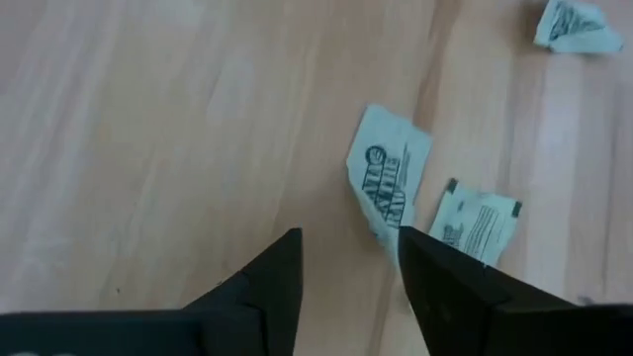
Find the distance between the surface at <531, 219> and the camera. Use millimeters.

The depth is 146 mm.

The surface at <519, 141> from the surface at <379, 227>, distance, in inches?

approx 3.3 in

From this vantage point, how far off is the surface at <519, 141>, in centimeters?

Estimated at 15.0 cm.

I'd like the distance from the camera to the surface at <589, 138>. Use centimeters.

The surface at <589, 138> sits about 16.4 cm away.

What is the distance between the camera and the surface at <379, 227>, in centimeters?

I'd estimate 12.3 cm.

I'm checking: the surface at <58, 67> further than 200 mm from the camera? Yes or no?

No

